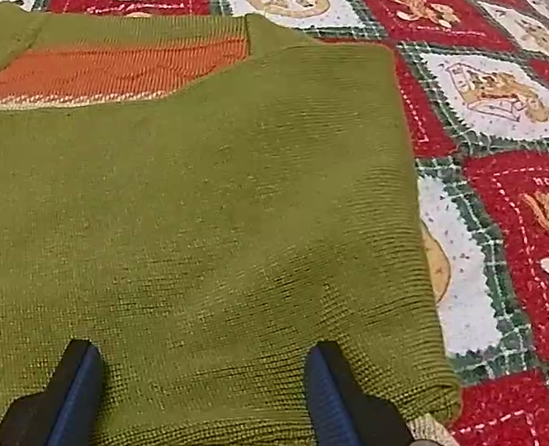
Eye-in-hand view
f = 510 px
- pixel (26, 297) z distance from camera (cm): 12.1
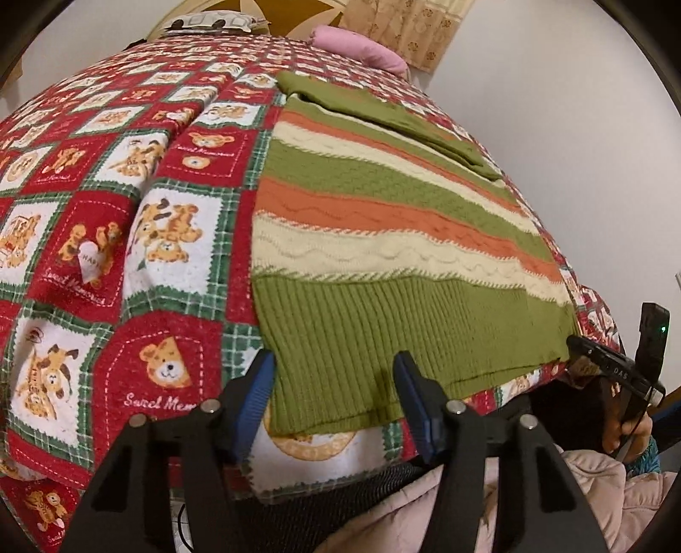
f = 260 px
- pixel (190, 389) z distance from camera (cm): 9.9
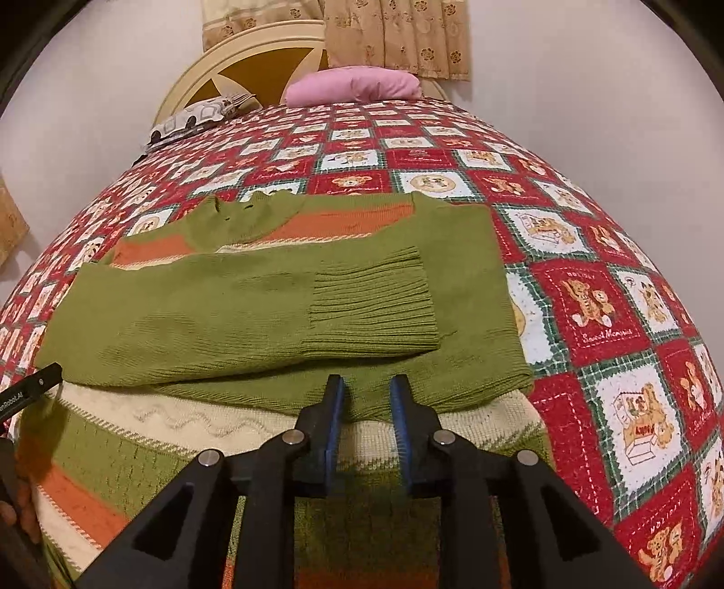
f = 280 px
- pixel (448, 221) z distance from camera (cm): 19.1
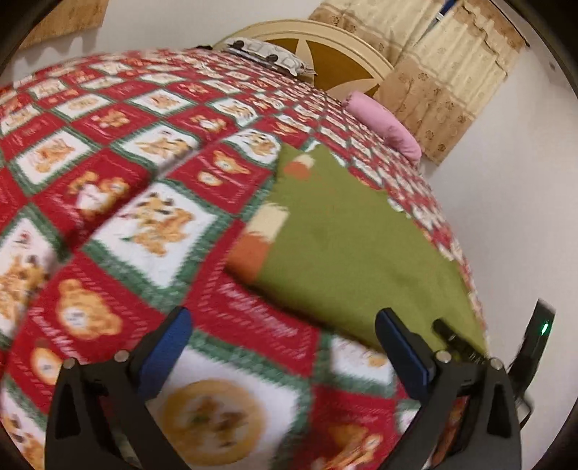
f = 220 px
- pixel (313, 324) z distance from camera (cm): 13.8
